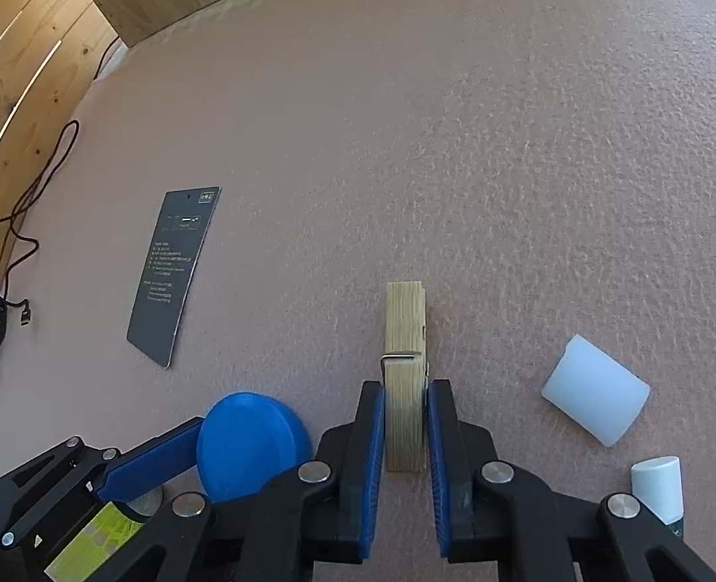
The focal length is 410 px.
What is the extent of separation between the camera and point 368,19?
20.7 centimetres

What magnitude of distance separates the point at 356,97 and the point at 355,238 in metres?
0.08

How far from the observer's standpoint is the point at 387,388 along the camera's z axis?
0.410 ft

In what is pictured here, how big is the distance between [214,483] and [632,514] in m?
0.14

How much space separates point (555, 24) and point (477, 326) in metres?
0.15

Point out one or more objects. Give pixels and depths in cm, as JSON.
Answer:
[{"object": "white cylinder", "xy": [596, 390], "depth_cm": 9.9}, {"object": "wooden clothespin", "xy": [405, 378], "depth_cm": 12.3}, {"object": "small white-capped tube", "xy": [659, 488], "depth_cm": 7.9}]

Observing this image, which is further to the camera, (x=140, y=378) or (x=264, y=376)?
(x=140, y=378)

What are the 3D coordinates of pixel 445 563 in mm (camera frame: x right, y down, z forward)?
(26, 90, 111)

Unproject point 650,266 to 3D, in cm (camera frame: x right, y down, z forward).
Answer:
(9.5, -0.8, 10.9)

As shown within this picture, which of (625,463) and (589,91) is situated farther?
(589,91)

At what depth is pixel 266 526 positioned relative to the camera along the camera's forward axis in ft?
0.21

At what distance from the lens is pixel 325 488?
3.00 inches

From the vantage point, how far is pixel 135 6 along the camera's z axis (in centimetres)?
35.4

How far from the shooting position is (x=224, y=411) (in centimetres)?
14.7

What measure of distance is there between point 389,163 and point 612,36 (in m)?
0.13

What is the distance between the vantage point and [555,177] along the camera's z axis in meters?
0.13

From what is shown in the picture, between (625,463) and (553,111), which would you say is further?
(553,111)

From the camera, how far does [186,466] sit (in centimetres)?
15.0
